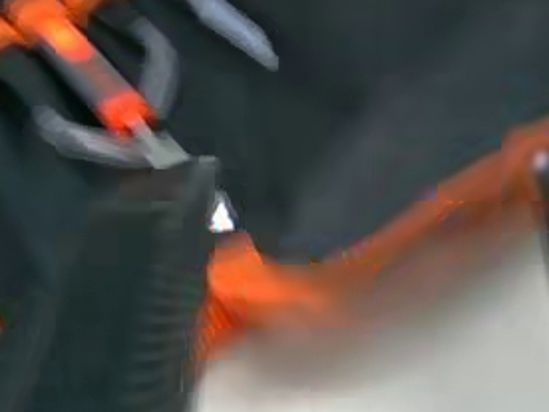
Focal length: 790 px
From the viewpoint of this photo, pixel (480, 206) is 12.6 cm away.
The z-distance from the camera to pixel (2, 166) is 16.9 cm.
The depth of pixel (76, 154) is 16.6 cm.
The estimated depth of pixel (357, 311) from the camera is 12.5 cm.
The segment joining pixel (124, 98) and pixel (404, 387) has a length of 8.8 cm.
